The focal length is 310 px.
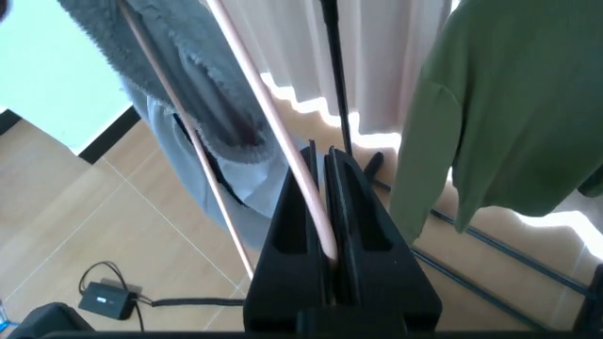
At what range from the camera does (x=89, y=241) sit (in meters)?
1.491

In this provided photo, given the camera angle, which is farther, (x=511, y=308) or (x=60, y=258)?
(x=60, y=258)

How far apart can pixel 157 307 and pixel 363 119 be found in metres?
1.089

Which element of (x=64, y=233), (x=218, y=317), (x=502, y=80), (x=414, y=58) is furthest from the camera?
(x=64, y=233)

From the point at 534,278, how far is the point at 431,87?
2.927 ft

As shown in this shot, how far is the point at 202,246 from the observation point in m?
1.298

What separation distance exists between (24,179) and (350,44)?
2.075m

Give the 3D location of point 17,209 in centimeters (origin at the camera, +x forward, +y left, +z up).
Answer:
(174.2, 160.8, -22.3)

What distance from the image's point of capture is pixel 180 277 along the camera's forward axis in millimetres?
1264

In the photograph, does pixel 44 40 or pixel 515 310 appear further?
pixel 44 40

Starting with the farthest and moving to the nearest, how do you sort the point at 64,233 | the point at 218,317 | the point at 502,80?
the point at 64,233, the point at 218,317, the point at 502,80

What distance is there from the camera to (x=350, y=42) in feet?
2.849

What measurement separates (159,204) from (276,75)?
2.671ft

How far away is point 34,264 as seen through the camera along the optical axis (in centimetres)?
153.1

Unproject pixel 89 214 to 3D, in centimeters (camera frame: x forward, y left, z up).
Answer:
(156.7, 107.3, -22.5)

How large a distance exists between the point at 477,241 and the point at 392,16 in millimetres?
738

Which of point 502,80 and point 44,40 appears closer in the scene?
point 502,80

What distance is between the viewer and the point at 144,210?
1470mm

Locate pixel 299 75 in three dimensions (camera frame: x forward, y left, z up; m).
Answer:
(1.174, 0.002, 0.360)

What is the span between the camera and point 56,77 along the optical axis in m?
1.475

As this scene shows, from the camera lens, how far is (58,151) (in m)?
1.848

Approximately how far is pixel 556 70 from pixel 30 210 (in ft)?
7.451

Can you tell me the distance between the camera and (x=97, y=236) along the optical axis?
1.486m
